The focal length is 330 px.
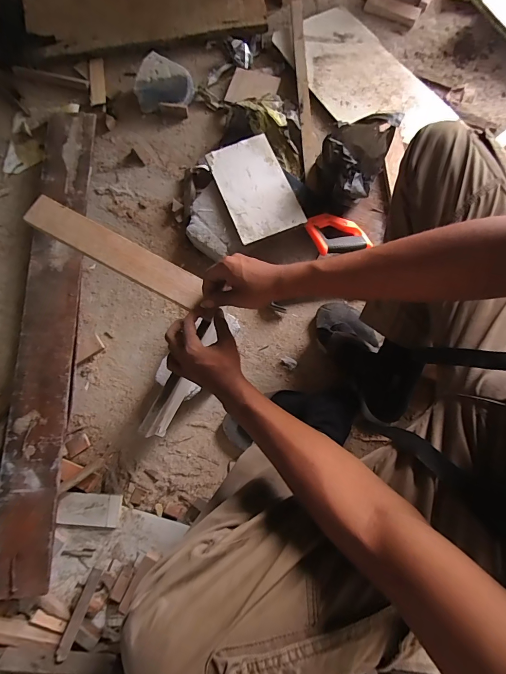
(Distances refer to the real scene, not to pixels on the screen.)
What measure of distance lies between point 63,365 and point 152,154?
1.900 ft

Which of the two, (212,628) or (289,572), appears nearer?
(212,628)

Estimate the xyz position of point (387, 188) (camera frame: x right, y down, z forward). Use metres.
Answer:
(0.323, -0.357, 0.784)

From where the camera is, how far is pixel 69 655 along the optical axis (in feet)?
1.84

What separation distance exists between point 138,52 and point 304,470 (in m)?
1.16

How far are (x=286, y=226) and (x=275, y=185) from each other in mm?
106

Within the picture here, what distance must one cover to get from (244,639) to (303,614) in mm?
55

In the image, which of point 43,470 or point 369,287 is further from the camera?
point 43,470

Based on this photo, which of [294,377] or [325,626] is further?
[294,377]

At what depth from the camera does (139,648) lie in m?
0.28

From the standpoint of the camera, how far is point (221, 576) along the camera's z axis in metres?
0.31

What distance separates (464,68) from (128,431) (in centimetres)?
126.3

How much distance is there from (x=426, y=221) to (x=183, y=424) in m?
0.58

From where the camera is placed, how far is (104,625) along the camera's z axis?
60.4 cm

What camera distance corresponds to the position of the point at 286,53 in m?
0.89

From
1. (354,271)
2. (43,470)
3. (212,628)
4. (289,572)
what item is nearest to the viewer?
(212,628)

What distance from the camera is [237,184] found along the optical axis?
730 millimetres

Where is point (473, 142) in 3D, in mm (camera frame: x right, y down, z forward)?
(317, -280, 469)

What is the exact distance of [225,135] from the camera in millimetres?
830

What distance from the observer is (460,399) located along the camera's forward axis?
0.38m

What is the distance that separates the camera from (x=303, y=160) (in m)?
0.82

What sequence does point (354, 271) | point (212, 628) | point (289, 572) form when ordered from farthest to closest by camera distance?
point (354, 271)
point (289, 572)
point (212, 628)

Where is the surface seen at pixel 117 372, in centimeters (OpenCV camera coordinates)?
(-29.9, 7.9, 72.0)
